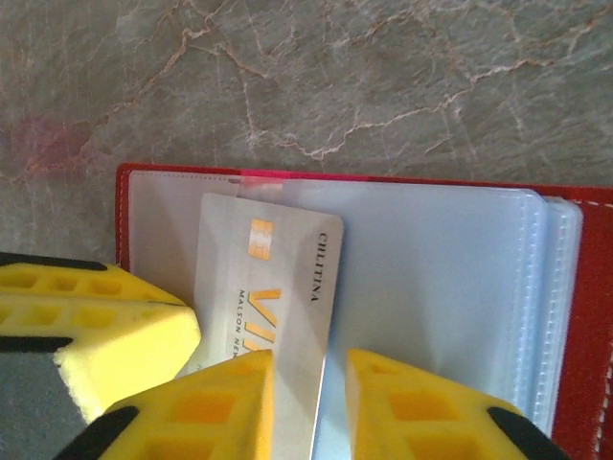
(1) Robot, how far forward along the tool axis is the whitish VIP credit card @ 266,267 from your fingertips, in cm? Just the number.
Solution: 2.3
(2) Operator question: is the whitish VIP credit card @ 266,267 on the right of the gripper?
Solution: No.
